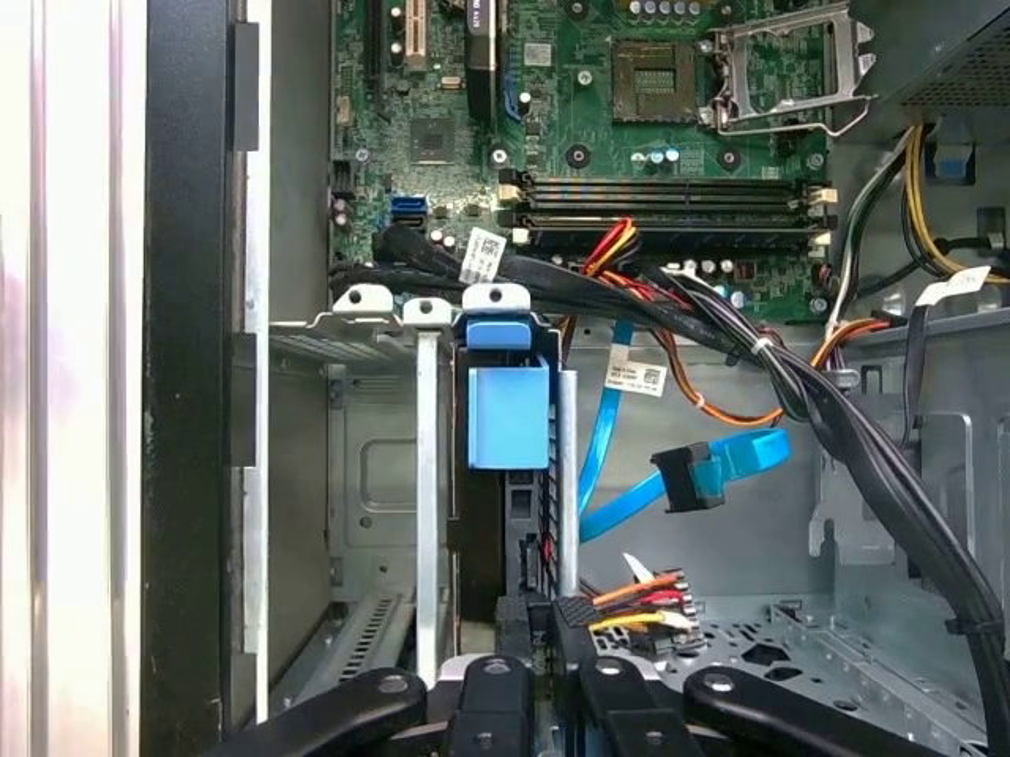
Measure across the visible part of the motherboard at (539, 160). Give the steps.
Actual size ≈ 24.1 cm
Endpoints: (332, 160), (826, 160)
Size in the image = 826 − 332 = 494 px
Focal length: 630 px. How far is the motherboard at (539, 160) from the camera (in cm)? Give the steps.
Depth = focal length × actual size / size in the image = 630 × 24.1 / 494 = 30.7 cm
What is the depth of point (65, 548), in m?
0.313
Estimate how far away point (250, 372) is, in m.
0.148
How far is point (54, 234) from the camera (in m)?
0.315
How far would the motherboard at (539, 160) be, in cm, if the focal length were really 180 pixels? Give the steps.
Depth = focal length × actual size / size in the image = 180 × 24.1 / 494 = 8.8 cm
